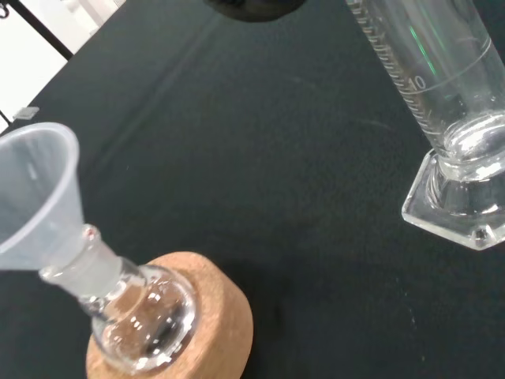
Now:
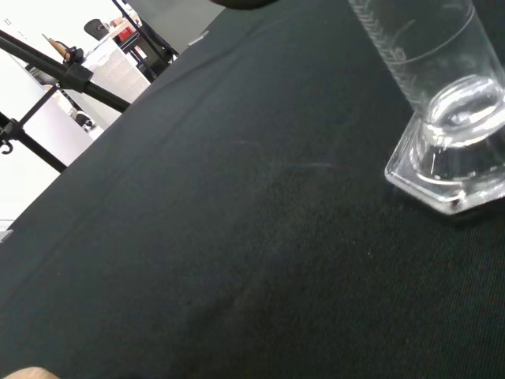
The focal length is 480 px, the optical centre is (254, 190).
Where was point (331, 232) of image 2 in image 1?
[393, 183]
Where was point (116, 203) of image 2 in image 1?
[167, 109]
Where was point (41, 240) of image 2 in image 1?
[85, 128]
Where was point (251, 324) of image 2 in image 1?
[337, 240]
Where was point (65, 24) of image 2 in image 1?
out of view
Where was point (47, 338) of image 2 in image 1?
[142, 223]
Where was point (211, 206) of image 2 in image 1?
[279, 138]
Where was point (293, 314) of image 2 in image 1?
[370, 238]
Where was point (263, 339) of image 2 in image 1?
[349, 251]
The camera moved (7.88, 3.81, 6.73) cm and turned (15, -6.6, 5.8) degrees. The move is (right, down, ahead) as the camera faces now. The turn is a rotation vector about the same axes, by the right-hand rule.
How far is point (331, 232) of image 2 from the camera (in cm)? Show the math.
Match in image 1: (393, 183)
Lens distortion: small
Corrected for the turn = (393, 183) rotated by (-15, 6.6, -5.8) degrees = (465, 295)
Shift in x = 465 - 331 = 134 px
Pixels from centre = 465 - 254 = 211 px
Depth = (focal length * move right - pixels from centre * move ahead) / shift = (480 * 7.88 - 211 * 6.73) / 134 = (3782.4 - 1420.03) / 134 = 2362.37 / 134 = 17.6 cm
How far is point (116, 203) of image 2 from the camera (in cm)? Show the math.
Match in image 1: (167, 109)
Lens distortion: small
Corrected for the turn = (167, 109) rotated by (-15, 6.6, -5.8) degrees = (223, 242)
Shift in x = 223 - 116 = 107 px
Pixels from centre = 223 - 254 = -31 px
Depth = (focal length * move right - pixels from centre * move ahead) / shift = (480 * 7.88 - (-31) * 6.73) / 107 = (3782.4 - (-208.63)) / 107 = 3991.03 / 107 = 37.3 cm
